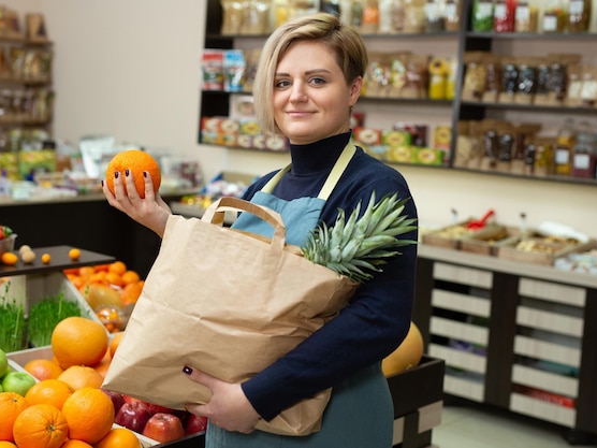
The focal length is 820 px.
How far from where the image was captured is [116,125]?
267 inches

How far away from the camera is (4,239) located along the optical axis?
261 centimetres

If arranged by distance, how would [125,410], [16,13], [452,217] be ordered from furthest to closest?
1. [16,13]
2. [452,217]
3. [125,410]

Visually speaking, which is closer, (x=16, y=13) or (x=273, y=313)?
(x=273, y=313)

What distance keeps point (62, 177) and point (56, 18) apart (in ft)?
7.14

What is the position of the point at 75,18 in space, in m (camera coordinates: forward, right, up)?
(7.11, -1.93, 1.78)

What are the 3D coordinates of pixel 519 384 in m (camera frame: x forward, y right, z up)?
(4.04, 1.09, -0.79)

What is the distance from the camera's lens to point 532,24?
14.0 feet

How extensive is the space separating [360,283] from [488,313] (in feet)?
9.12

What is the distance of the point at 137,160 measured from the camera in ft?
5.71

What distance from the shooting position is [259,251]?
1358mm

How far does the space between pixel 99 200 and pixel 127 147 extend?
0.64 m

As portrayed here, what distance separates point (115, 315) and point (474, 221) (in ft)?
8.12

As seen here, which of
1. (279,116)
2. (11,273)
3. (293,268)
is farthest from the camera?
(11,273)

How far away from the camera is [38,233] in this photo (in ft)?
17.3

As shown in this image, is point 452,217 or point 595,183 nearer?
point 595,183

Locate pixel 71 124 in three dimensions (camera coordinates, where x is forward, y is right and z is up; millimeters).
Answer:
(7263, -2011, 884)

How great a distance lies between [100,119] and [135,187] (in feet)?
18.0

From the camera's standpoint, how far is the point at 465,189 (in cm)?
473

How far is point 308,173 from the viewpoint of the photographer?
1661 millimetres

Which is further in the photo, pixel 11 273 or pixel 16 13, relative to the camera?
pixel 16 13

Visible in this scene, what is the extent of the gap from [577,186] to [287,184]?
3026 mm

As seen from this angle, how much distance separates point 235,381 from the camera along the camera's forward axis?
4.70 feet
